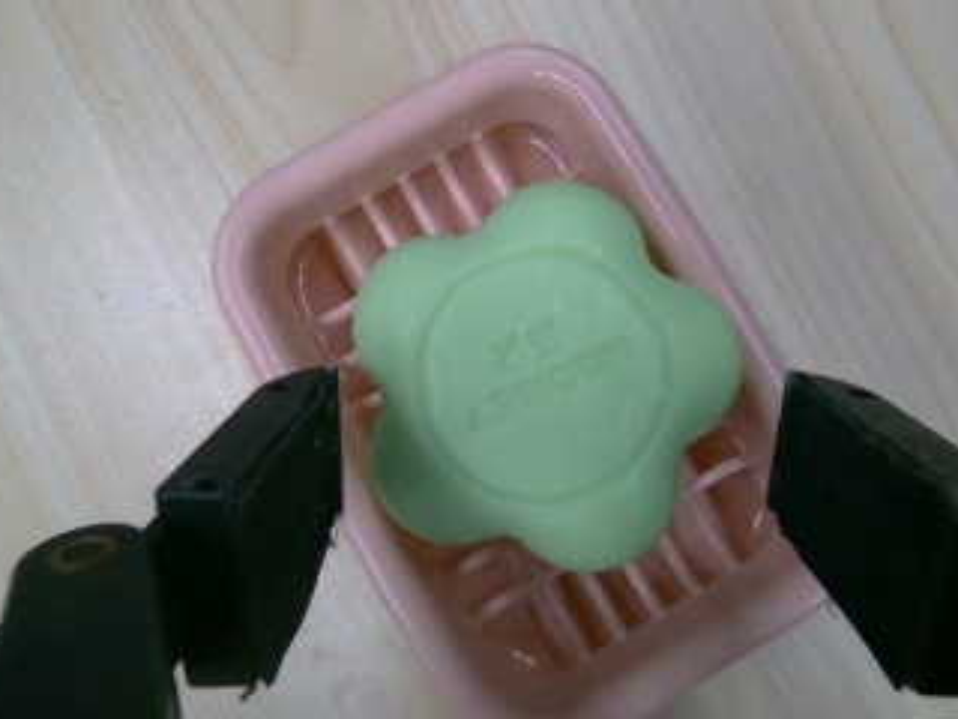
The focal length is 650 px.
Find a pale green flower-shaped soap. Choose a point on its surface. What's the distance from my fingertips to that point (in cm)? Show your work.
Where the fingertips would meet: pixel (544, 397), depth: about 11.2 cm
Pale green flower-shaped soap: pixel (552, 358), depth: about 10.0 cm
Forward = object depth - fingertip depth = 10.0 - 11.2 = -1.2 cm
Right of the fingertips: about 0.0 cm
Down from the fingertips: about -0.7 cm
Distance = sqrt(forward^2 + right^2 + down^2) = sqrt((-1.2)^2 + 0.0^2 + (-0.7)^2) = 1.4 cm
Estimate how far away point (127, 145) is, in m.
0.157
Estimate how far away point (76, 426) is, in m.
0.153
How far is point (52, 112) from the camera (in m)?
0.158
